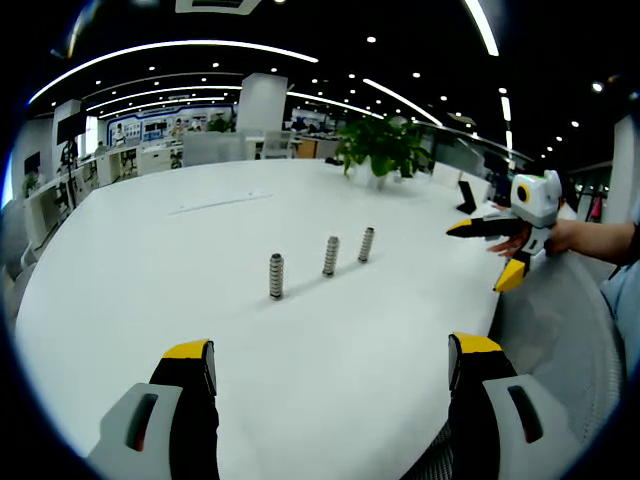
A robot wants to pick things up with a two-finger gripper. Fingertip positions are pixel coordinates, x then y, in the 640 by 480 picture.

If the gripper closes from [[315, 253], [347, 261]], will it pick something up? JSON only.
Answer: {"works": true}

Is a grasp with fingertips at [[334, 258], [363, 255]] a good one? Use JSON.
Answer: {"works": false, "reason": "finger_hits_object"}

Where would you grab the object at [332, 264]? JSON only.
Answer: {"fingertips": [[319, 261], [341, 254]]}

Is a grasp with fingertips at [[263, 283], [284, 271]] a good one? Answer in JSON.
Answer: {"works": true}

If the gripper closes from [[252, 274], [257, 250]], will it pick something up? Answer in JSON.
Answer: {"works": false, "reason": "misses"}

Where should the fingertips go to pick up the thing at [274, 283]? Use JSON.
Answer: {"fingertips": [[256, 277], [296, 279]]}

